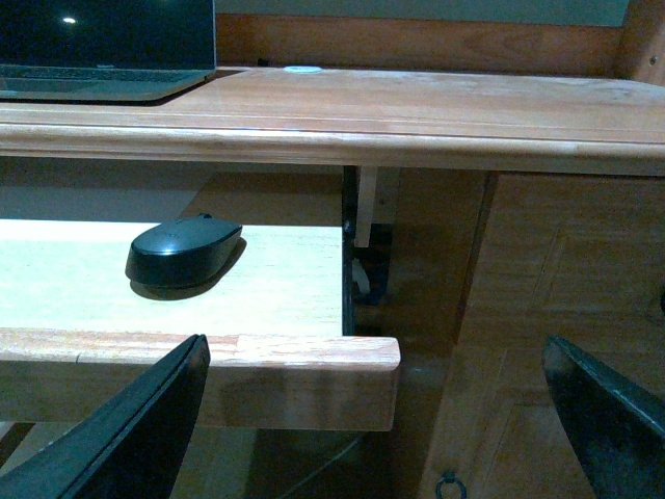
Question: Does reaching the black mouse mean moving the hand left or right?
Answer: left

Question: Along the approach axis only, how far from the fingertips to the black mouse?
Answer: 6.0 in

